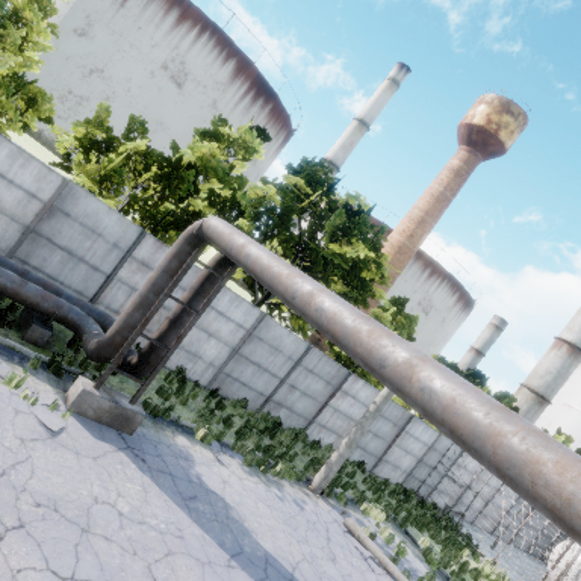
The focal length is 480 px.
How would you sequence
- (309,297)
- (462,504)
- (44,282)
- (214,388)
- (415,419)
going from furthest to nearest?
(462,504) → (415,419) → (214,388) → (44,282) → (309,297)

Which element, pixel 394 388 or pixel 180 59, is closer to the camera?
pixel 394 388

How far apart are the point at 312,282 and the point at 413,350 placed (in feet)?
7.08

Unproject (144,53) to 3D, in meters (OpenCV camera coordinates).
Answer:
(-22.06, -35.73, 68.79)

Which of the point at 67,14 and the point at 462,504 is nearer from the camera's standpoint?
the point at 462,504

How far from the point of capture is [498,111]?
6559 cm

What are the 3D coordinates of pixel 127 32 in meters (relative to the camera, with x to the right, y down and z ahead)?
(-24.46, -38.76, 68.10)

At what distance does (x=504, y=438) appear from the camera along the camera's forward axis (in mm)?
4562

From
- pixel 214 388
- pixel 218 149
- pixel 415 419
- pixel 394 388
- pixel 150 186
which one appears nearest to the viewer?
pixel 394 388

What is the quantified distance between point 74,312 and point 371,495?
15944 millimetres

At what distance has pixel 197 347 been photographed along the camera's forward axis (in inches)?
707

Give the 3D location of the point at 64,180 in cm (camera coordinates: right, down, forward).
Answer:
(-654, -319, 1321)

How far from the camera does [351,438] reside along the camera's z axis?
17.2 m

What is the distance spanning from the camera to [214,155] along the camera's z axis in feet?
75.7

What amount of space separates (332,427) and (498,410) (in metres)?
19.2

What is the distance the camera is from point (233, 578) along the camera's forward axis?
9.55 meters

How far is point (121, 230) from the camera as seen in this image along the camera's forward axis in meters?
14.9

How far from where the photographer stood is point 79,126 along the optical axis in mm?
14954

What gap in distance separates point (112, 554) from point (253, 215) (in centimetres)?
1314

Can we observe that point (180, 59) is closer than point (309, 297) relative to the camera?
No

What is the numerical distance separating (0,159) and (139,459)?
8.69m

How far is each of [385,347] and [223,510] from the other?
25.3ft

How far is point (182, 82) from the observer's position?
235 ft
